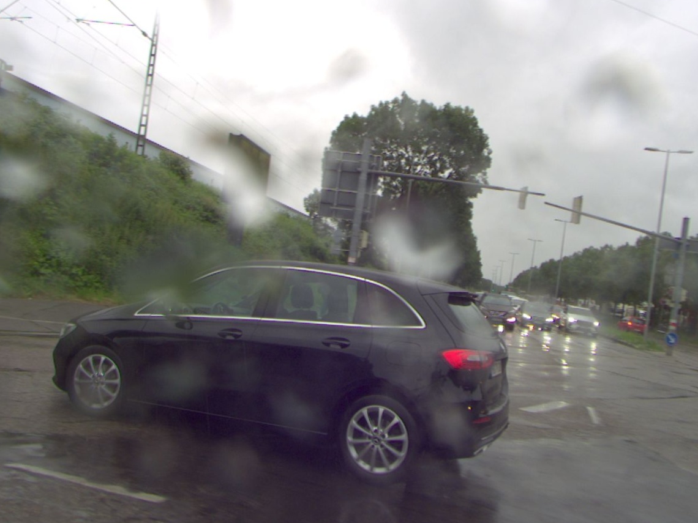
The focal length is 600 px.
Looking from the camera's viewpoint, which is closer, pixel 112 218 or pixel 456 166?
pixel 112 218

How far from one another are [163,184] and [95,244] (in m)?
10.1

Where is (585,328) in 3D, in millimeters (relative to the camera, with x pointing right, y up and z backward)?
(13935, -3816, -35795)

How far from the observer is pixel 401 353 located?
425 cm

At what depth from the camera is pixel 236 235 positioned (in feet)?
86.1

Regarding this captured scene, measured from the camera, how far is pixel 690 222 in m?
28.7

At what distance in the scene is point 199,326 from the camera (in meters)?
5.11

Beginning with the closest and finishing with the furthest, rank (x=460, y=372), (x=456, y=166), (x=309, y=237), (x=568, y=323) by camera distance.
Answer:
(x=460, y=372) < (x=568, y=323) < (x=456, y=166) < (x=309, y=237)

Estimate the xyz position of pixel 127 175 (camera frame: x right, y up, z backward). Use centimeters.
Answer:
(-834, 312, -2270)

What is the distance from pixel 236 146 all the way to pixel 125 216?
7.04 metres

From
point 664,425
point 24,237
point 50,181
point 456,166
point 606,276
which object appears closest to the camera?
point 664,425

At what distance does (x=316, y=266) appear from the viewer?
38918 mm

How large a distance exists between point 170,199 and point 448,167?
66.6 ft

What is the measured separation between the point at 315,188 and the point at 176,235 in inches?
733

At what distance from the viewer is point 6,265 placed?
15.4m

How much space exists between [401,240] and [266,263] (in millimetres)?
19990

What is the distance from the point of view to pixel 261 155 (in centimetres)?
2765

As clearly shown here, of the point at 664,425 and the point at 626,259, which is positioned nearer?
the point at 664,425

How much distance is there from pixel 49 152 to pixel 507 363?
1850 cm

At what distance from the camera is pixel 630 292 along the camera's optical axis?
210ft

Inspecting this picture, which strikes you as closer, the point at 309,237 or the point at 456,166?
the point at 456,166

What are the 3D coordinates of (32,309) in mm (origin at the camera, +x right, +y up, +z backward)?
(-6820, -988, -12871)

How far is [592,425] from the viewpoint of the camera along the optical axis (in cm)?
779
